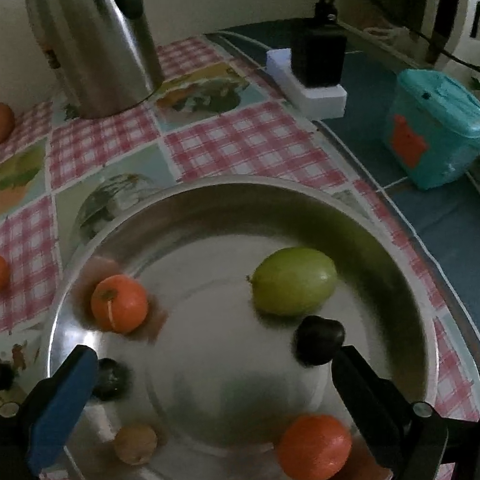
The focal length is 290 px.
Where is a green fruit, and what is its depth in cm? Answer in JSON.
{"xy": [295, 279], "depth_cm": 15.2}
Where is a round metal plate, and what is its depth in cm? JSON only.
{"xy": [218, 380], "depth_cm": 16.8}
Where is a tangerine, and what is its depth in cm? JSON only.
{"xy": [313, 449], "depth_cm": 11.5}
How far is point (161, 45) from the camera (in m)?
0.366
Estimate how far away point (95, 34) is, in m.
0.207
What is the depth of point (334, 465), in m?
0.110
